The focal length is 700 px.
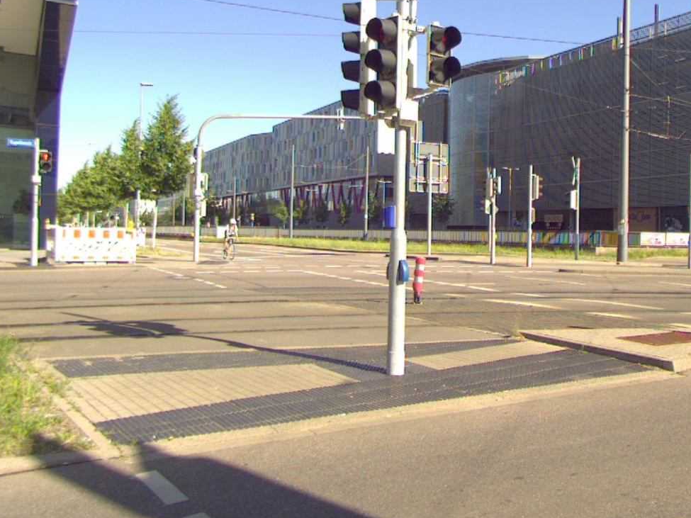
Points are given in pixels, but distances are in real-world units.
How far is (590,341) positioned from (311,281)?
9.16m

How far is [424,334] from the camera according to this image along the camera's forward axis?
8.39m

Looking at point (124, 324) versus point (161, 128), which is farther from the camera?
point (161, 128)

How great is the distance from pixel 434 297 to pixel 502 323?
3113 millimetres

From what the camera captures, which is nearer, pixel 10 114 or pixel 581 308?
pixel 581 308

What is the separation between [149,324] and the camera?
30.2ft

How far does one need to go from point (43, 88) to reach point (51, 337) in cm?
2409

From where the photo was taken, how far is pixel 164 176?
33948 millimetres

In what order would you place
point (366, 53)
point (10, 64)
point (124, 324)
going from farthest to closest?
point (10, 64) → point (124, 324) → point (366, 53)

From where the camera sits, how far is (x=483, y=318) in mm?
9831

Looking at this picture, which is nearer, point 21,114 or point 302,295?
point 302,295

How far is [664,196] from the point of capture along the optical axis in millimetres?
69531

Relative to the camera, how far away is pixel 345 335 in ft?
27.6

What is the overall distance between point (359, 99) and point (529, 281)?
11268 mm

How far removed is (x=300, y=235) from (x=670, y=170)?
41085 mm

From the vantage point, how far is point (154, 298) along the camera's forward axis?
12.5 m

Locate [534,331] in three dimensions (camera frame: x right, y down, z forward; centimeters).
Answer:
(229, 85, 831)

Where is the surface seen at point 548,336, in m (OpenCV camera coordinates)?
(2.41, 0.89, 8.14)

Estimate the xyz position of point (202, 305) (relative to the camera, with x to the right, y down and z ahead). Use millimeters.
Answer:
(-2185, 687, 11118)

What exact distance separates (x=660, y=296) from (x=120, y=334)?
1006cm

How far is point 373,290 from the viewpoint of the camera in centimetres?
1402

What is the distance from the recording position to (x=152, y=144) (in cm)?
3389

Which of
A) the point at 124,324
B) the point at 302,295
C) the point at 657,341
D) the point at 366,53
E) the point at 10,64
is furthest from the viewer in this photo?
the point at 10,64
